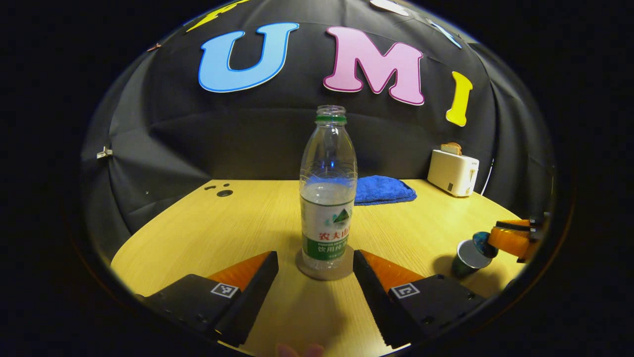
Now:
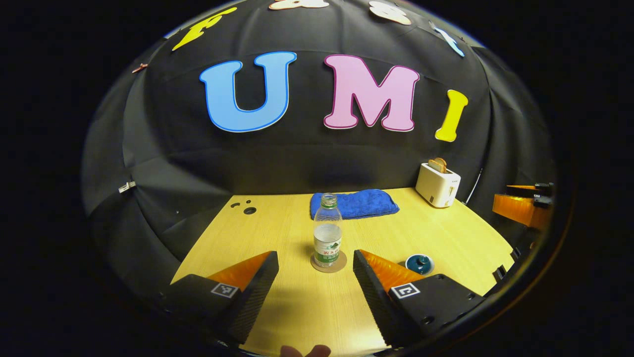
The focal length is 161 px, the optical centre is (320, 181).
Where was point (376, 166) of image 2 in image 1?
[384, 144]
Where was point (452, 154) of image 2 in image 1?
[463, 143]
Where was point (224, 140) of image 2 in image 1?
[207, 104]
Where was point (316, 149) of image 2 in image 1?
[313, 115]
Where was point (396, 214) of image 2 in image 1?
[413, 201]
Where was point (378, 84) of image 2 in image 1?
[383, 54]
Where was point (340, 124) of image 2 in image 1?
[342, 86]
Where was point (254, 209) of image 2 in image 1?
[231, 192]
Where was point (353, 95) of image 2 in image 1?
[357, 60]
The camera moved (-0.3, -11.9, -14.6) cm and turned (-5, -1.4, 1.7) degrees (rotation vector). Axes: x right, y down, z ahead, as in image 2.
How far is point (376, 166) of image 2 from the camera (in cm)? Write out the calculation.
Match in image 1: (384, 144)
Lens distortion: too large to triangulate
Depth ≈ 62.3 cm
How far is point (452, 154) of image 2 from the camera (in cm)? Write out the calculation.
Match in image 1: (463, 143)
Lens distortion: too large to triangulate
Depth ≈ 60.5 cm
